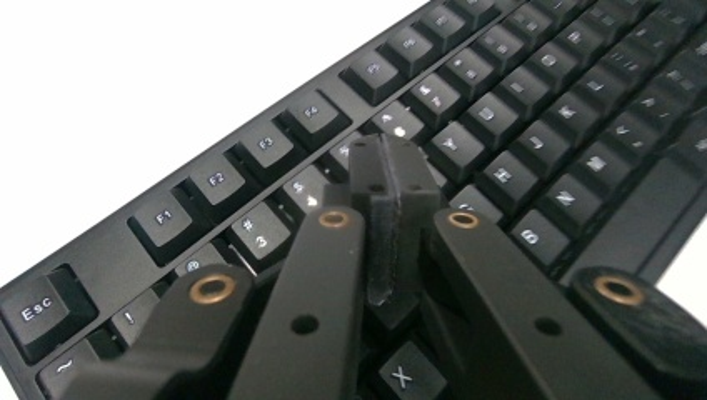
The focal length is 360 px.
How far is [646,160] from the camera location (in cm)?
12.7

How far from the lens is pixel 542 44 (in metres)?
0.147

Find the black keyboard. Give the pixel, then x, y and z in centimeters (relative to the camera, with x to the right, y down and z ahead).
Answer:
[534,107], at (6.7, -3.4, 13.2)

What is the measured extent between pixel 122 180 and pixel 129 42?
7.0 centimetres

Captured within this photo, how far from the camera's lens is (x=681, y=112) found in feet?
0.435

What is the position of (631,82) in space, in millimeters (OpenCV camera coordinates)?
(107, -45, 138)

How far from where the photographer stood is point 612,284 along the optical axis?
6.1 cm

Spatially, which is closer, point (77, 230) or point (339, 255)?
point (339, 255)

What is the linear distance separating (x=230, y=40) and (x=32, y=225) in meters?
0.104

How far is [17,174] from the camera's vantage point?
129 millimetres

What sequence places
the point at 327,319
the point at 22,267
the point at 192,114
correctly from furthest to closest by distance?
the point at 192,114 → the point at 22,267 → the point at 327,319

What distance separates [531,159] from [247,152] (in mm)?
95

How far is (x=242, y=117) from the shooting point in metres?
0.143

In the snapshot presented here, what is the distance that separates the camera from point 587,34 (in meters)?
0.144

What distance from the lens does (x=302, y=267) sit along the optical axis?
6.3 cm

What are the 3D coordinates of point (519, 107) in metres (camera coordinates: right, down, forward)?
(0.061, -0.034, 0.131)

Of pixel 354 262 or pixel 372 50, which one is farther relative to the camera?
pixel 372 50

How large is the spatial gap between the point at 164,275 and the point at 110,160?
0.058 metres
